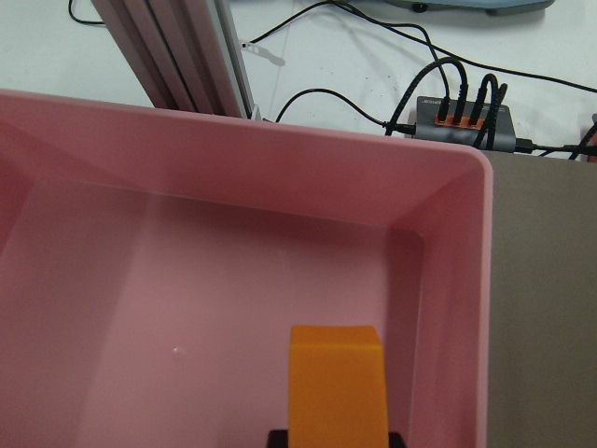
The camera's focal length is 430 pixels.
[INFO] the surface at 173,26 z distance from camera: 8.8 in.
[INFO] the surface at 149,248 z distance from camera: 12.2 in.
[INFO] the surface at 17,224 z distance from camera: 12.7 in.
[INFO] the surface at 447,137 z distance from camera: 16.4 in.
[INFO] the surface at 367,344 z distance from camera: 5.7 in.
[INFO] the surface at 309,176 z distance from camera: 10.4 in.
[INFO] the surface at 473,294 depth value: 7.7 in.
